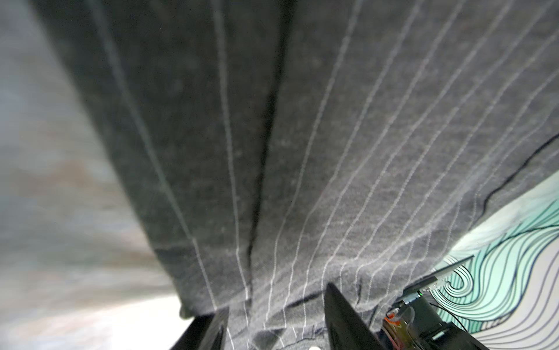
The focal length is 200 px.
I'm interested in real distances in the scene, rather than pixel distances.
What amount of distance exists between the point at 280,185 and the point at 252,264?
0.135 feet

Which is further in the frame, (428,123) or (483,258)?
(483,258)

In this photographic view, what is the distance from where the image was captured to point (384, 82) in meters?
0.049

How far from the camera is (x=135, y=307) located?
79 mm

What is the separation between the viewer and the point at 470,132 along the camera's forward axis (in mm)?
71

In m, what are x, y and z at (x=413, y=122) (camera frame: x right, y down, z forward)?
(0.042, -0.016, 0.060)

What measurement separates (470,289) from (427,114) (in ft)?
2.635

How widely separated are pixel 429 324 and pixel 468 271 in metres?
0.311

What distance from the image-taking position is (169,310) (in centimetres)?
8.8

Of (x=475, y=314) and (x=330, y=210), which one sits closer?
(x=330, y=210)

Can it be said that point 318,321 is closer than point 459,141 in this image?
No

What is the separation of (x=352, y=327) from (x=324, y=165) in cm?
5.1

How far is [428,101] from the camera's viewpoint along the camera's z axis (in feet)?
0.185

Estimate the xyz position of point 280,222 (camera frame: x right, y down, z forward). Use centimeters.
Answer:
(0.2, 1.6, 7.7)

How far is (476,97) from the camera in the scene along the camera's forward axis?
0.198 ft

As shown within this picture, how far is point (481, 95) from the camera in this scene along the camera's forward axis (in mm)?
61

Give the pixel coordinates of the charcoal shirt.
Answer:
(302,152)

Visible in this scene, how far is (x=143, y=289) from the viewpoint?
7.4 cm
